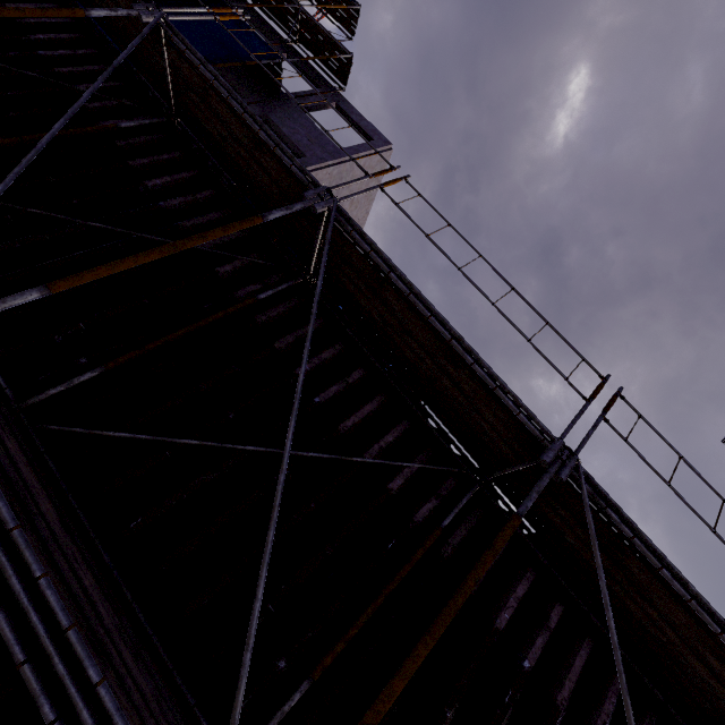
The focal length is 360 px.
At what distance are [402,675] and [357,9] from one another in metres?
27.6

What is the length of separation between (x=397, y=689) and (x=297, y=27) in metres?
25.2

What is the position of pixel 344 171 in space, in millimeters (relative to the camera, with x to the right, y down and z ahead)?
(-795, -8639, 16406)

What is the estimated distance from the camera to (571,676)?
169 inches

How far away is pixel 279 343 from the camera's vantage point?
5.18 m

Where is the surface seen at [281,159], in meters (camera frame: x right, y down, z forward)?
(-1.10, -2.75, 4.90)

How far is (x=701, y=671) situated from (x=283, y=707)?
14.6 feet

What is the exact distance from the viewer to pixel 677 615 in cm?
378

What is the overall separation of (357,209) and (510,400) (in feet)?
59.2

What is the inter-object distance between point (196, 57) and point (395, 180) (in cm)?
342

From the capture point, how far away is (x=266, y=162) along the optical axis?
519 centimetres

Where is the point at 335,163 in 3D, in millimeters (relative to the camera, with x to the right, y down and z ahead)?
(-1155, -8625, 15727)

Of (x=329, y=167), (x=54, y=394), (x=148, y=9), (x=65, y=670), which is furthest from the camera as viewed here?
(x=329, y=167)

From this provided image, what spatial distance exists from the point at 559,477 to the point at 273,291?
14.3ft

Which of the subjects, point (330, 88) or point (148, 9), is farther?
point (330, 88)

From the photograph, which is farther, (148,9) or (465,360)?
(148,9)

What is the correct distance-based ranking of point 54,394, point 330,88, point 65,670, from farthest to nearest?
1. point 330,88
2. point 54,394
3. point 65,670

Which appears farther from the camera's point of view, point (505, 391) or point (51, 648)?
point (505, 391)

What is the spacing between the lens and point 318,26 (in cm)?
1744

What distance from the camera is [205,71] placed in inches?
193

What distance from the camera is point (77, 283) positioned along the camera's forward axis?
3.09m

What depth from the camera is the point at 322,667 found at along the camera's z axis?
11.7ft

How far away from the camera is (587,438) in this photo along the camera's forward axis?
3.94m
